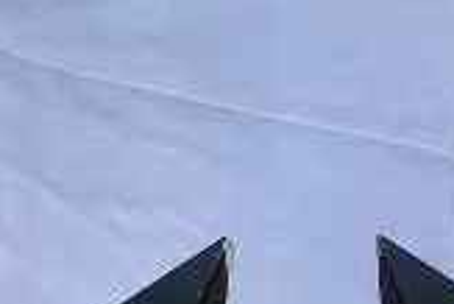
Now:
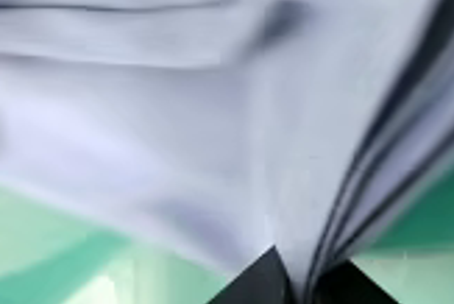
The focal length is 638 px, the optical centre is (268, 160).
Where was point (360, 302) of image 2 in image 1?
on the gripper
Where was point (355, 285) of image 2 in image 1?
on the gripper
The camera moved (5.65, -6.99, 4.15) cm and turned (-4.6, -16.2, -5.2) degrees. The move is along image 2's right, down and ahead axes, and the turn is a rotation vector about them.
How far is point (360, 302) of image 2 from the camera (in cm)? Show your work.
Same point in image 1: it moves with the camera, so can't triangulate
Depth by eye ≈ 12.4 cm
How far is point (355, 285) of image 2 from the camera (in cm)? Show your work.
Same point in image 1: it moves with the camera, so can't triangulate
Depth by eye ≈ 13.3 cm
